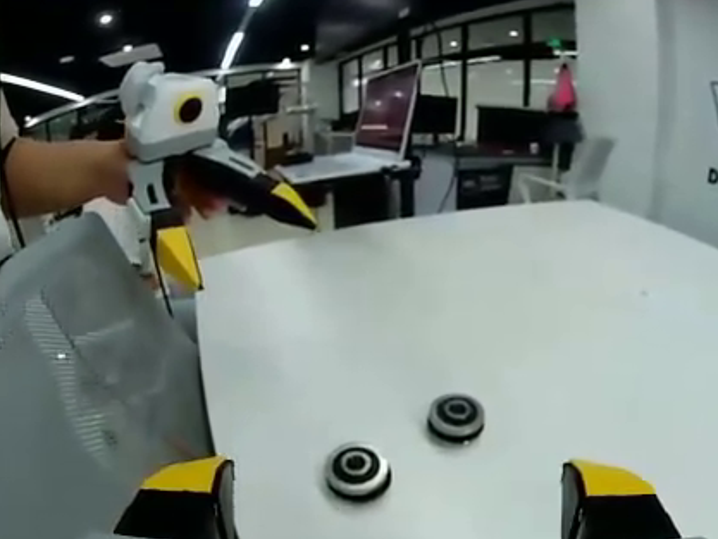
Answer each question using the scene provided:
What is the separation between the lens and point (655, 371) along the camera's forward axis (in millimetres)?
280

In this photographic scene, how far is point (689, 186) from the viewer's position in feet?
4.18

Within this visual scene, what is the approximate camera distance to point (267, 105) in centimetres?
317.8

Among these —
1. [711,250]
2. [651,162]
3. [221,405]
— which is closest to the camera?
[221,405]

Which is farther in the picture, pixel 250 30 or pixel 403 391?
pixel 250 30

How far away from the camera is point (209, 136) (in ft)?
0.92

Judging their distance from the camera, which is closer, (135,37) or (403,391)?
(403,391)

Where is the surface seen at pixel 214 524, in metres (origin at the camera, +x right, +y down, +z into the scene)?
(-0.052, 0.085, 0.095)

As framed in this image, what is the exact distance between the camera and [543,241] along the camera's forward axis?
0.64m

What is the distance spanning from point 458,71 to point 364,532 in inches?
169.63

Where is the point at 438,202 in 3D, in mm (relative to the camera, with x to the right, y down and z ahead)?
(469, -405, 2123)

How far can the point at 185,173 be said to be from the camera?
29.2 centimetres

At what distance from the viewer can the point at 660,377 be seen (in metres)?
0.27

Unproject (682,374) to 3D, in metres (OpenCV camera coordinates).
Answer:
(0.348, 0.113, 0.266)

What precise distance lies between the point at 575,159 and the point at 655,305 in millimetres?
1923

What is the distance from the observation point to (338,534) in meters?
0.18

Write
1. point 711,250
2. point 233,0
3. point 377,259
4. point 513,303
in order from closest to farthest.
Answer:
point 513,303 < point 377,259 < point 711,250 < point 233,0

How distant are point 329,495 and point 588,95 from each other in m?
2.43

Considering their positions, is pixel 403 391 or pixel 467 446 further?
pixel 403 391

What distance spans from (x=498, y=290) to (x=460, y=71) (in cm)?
394.2

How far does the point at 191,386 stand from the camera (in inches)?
12.52

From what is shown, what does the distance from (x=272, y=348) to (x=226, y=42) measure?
15.172 ft

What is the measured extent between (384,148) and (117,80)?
4285mm
